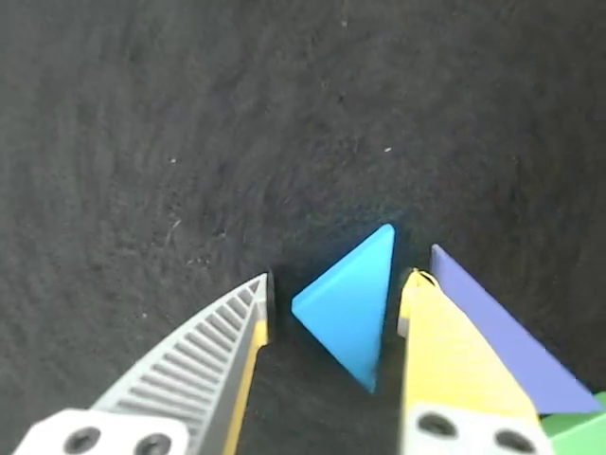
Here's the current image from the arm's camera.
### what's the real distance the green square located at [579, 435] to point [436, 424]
The distance is about 71 mm.

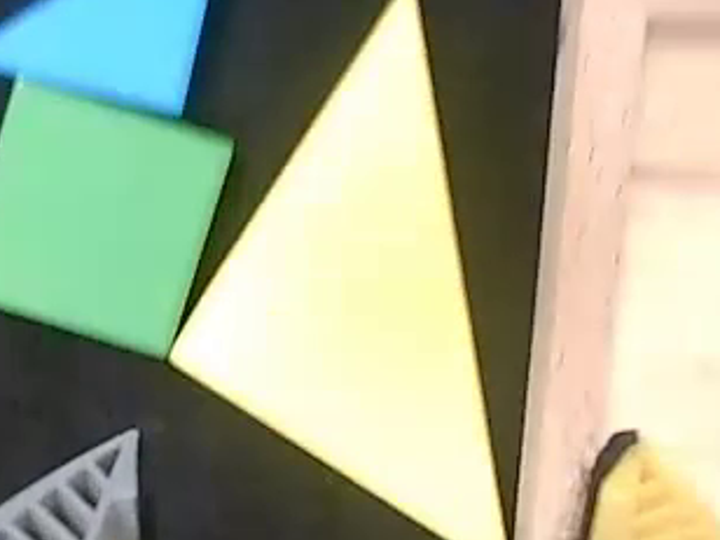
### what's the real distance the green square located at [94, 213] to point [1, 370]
The distance is about 33 mm.

